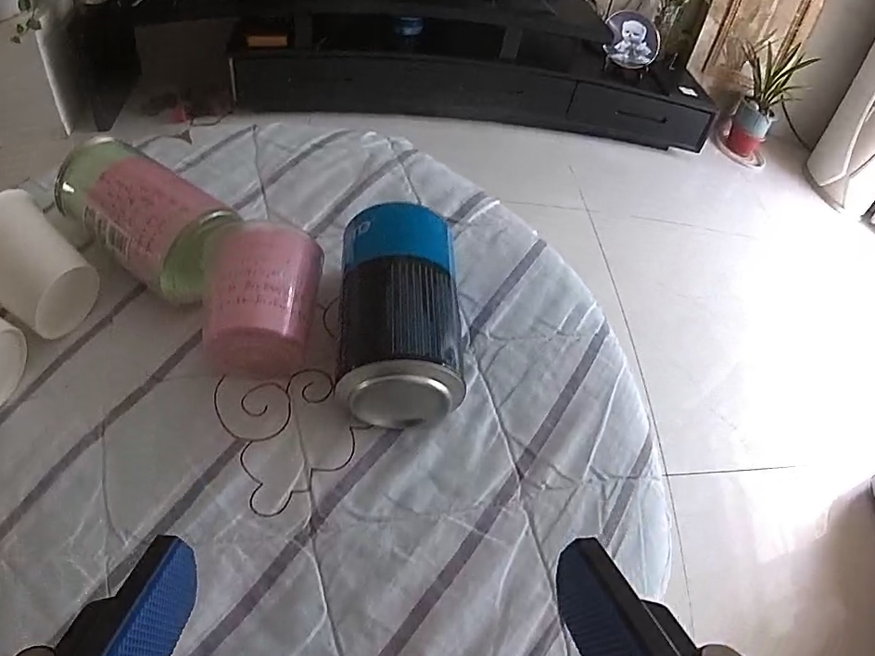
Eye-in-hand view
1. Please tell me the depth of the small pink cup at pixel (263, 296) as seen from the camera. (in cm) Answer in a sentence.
The depth of the small pink cup at pixel (263, 296) is 27.9 cm.
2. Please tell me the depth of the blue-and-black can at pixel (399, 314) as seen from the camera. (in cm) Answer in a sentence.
The depth of the blue-and-black can at pixel (399, 314) is 27.1 cm.
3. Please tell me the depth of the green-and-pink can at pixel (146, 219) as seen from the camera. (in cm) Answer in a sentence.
The depth of the green-and-pink can at pixel (146, 219) is 29.3 cm.
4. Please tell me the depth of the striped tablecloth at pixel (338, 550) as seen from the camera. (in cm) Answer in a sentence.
The depth of the striped tablecloth at pixel (338, 550) is 27.1 cm.
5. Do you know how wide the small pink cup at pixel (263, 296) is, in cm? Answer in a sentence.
The true width of the small pink cup at pixel (263, 296) is 5.8 cm.
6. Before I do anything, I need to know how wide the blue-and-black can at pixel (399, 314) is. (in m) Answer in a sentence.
In reality, the blue-and-black can at pixel (399, 314) is 0.062 m wide.
